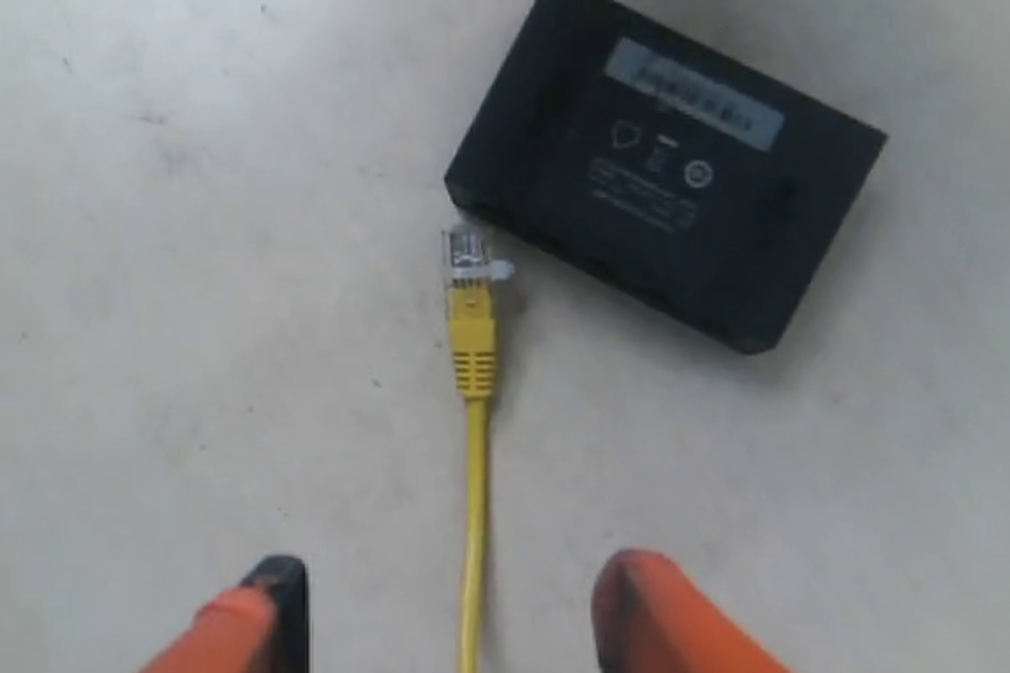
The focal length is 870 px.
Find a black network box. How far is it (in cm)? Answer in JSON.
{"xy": [667, 168], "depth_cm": 19.0}
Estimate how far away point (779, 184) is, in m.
0.19
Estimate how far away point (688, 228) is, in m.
0.19
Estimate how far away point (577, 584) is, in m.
0.21
